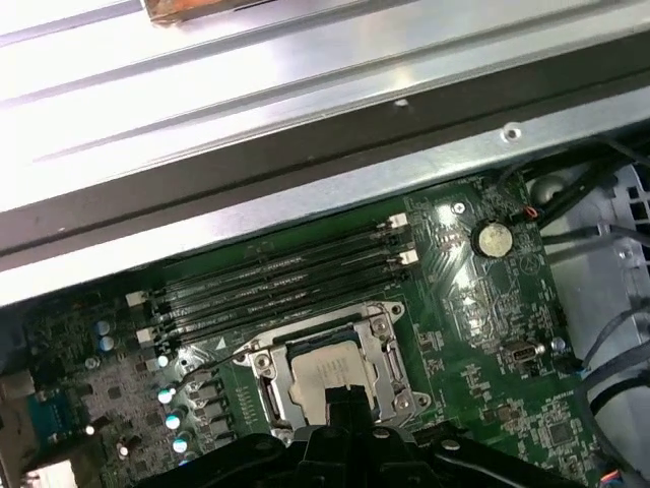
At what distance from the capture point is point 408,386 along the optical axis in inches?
9.03

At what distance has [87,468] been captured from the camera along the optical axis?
213 millimetres

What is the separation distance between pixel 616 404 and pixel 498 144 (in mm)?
254

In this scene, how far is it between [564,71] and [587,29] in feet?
0.807

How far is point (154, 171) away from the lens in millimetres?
82

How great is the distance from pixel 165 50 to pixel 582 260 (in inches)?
11.69

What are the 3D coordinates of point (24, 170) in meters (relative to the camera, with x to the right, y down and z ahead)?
(-0.189, -0.049, 0.252)

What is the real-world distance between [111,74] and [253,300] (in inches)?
6.68

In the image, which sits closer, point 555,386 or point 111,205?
point 111,205

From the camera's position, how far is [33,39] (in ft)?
0.818

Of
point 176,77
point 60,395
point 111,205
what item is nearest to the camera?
point 111,205

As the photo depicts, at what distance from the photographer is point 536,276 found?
239 mm

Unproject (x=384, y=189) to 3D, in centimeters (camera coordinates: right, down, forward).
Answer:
(1.3, -1.2, 8.4)

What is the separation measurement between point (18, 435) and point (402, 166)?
9.40 inches

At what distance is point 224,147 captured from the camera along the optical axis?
0.082 metres

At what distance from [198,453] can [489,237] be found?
208 millimetres

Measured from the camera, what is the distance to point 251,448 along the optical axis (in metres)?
0.105

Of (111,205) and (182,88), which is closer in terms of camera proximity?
(111,205)

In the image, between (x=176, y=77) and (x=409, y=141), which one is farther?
(x=176, y=77)

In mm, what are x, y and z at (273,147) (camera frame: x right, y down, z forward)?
(-10, -21, 83)

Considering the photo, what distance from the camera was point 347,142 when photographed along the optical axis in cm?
8.3

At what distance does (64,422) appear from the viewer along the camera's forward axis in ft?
0.734

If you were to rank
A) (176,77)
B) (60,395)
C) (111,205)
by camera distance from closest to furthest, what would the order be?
(111,205) < (60,395) < (176,77)
